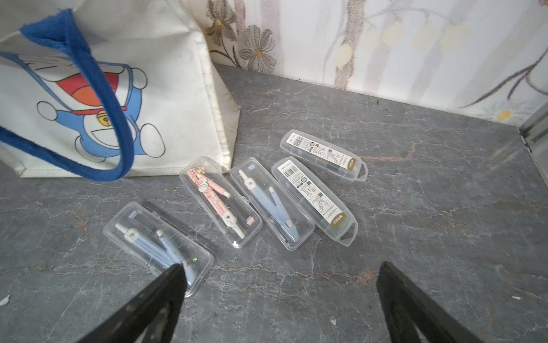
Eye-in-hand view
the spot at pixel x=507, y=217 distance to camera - 26 cm
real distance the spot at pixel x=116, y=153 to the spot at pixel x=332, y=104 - 38 cm
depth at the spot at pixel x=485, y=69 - 35 cm
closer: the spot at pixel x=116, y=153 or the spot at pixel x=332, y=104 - the spot at pixel x=116, y=153
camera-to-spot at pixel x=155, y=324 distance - 8 cm
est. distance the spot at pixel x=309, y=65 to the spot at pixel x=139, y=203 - 43 cm
